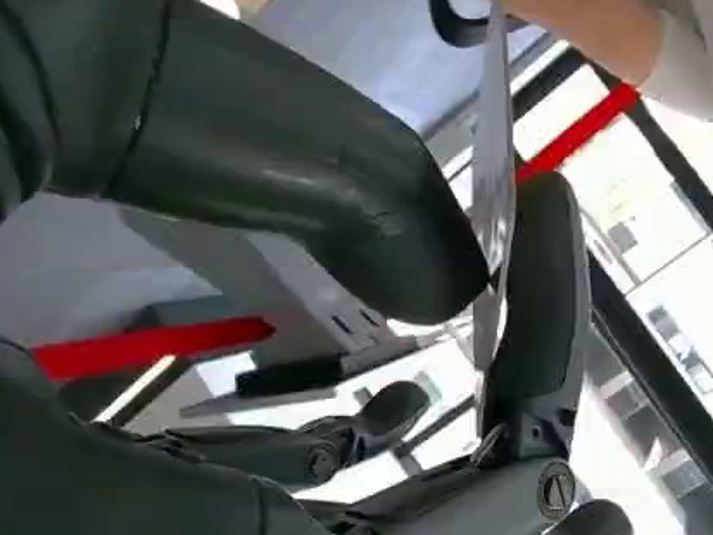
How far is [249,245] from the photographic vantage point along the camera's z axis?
1385 millimetres

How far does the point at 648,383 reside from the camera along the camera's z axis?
11.124ft

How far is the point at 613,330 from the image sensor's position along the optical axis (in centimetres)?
347.6

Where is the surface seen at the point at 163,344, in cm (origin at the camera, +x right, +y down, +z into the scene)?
(-28.7, 12.0, 120.7)

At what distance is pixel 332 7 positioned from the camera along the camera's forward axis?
2.275m

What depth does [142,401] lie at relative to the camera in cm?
348.4

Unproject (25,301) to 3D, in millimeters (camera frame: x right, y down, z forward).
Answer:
(-1100, 124, 2775)

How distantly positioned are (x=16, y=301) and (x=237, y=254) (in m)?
1.618

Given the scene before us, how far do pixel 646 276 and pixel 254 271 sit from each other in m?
2.636

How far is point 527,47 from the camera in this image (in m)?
3.335

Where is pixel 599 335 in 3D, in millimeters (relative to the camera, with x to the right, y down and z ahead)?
(1202, 334, 3551)

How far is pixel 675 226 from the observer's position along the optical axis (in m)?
3.419

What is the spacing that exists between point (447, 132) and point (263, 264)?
2375 millimetres

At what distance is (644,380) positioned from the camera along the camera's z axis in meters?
3.397

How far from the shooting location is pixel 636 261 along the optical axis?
351.3 cm
